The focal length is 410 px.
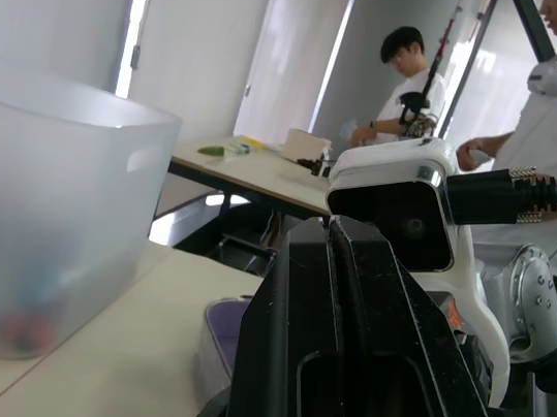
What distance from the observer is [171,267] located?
624 millimetres

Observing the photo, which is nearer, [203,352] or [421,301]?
[421,301]

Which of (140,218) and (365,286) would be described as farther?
(140,218)

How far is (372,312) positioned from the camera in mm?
61

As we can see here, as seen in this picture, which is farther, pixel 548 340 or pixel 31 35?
pixel 31 35

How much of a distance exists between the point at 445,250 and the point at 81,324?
40.4cm

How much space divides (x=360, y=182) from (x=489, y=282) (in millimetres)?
142

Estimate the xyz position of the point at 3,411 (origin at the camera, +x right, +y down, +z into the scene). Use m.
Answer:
(-0.213, 0.157, 0.322)

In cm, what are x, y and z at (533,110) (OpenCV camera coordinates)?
(62.0, -23.7, 95.7)

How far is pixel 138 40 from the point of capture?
1.276m

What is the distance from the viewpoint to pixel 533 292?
245 mm

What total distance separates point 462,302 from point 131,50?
132.5 centimetres

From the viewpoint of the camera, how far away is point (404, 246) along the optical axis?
151 millimetres

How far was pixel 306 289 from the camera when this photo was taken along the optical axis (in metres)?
0.065

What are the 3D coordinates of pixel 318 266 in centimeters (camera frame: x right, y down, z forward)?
(0.7, 1.0, 7.0)

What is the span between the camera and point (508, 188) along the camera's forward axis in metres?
0.129

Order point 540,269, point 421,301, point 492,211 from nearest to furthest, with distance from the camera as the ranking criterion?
point 421,301 < point 492,211 < point 540,269

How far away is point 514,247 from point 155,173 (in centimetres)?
37.5

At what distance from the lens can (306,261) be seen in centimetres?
7.1

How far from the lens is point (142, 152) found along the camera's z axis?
1.380 ft

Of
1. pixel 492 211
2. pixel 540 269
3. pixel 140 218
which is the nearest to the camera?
pixel 492 211

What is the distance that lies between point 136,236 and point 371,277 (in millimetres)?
470

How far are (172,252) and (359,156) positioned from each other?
1.873 ft
